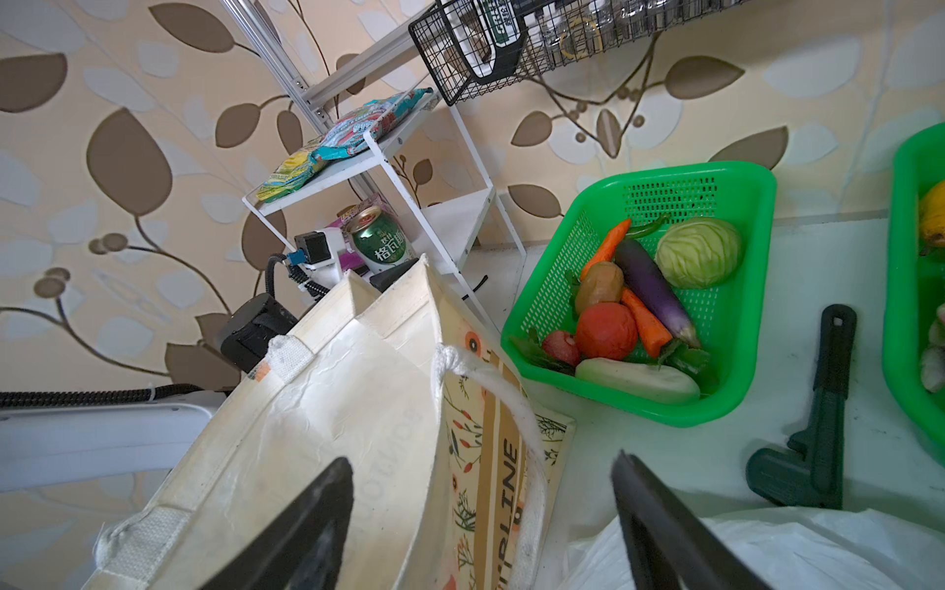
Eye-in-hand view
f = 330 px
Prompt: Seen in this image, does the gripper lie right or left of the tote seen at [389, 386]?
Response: Right.

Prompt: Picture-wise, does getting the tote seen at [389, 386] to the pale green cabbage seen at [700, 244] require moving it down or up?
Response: Up.

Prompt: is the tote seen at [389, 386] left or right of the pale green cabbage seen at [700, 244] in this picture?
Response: Left.

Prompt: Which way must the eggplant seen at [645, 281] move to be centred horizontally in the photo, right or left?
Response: Left.

